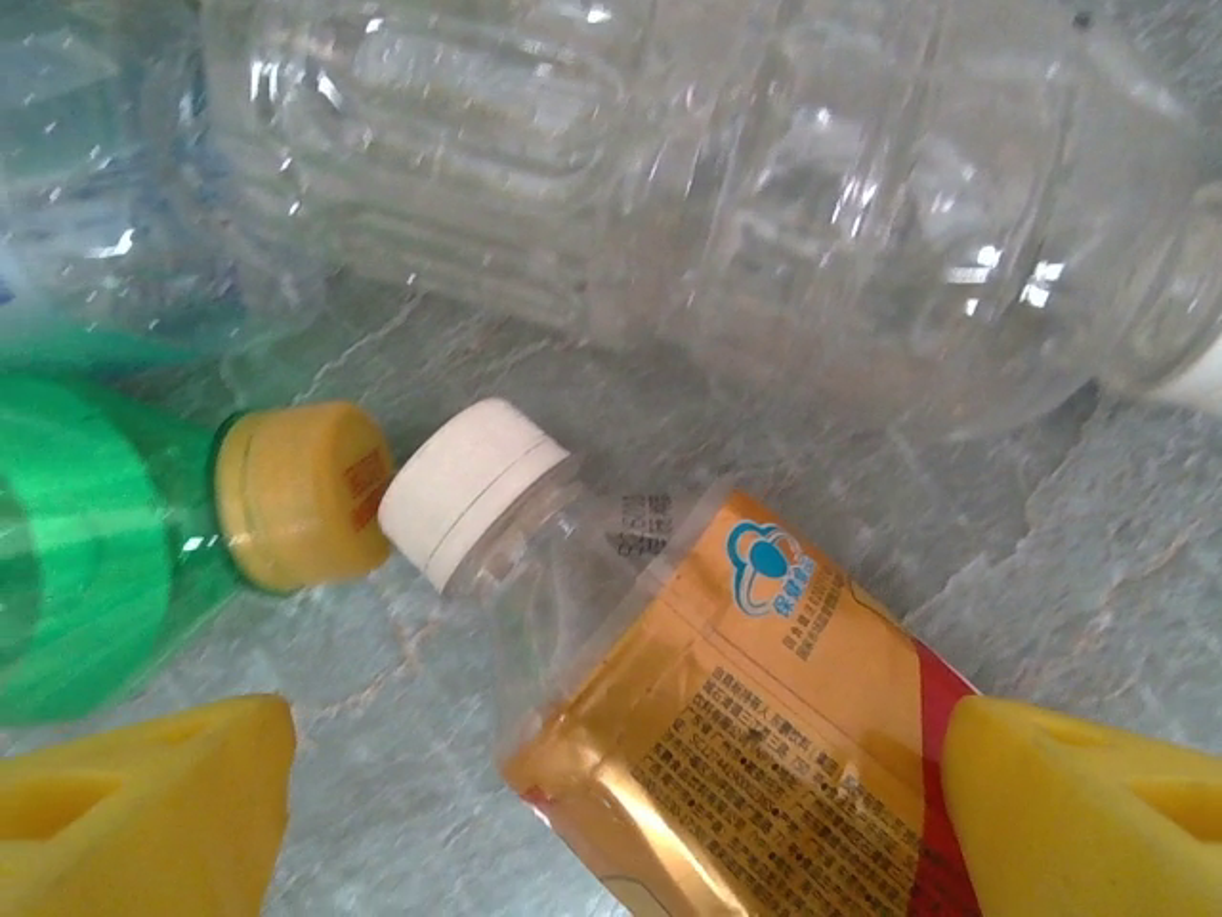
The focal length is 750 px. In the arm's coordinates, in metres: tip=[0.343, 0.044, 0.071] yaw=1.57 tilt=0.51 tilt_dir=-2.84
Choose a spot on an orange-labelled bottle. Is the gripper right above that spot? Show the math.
Orange-labelled bottle: at (764, 709)
Where the gripper would land: (621, 733)
Gap right in the image ≈ 0.018 m
Gap up in the image ≈ 0.003 m
Image right, in the arm's axes = (cos(yaw), sin(yaw)) = (cos(1.57), sin(1.57)) = (0.001, 1.000)
Image up, in the arm's axes = (-sin(yaw), cos(yaw)) = (-1.000, 0.001)
Move = gap right * image right + gap up * image up = 0.018 * (0.001, 1.000) + 0.003 * (-1.000, 0.001) = (-0.003, 0.018) m
Target = tip + move = (0.343, 0.044) + (-0.003, 0.018) = (0.340, 0.062) m
Distance to move = sqrt((-0.003)^2 + 0.018^2) = 0.018 m
Lined up (within 0.02 m)? 0.018 < 0.02, so yes
